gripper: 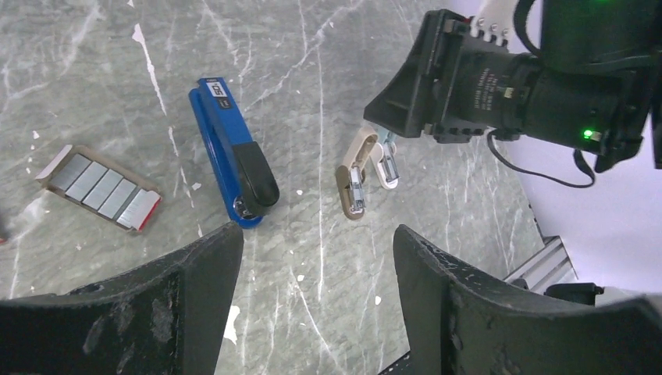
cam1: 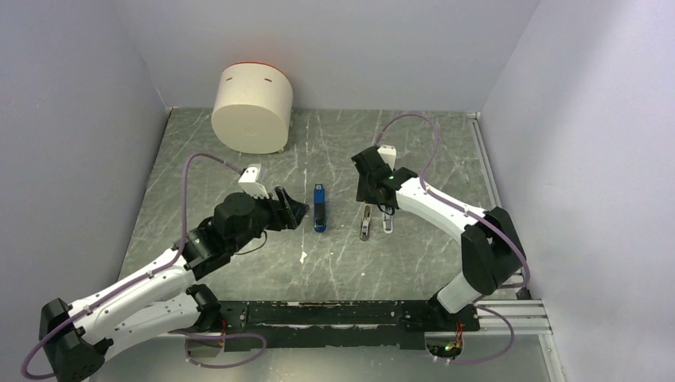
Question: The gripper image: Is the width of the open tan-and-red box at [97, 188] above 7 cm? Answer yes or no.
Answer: no

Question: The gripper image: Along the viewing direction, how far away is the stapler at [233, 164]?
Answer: Maybe 30.3 cm.

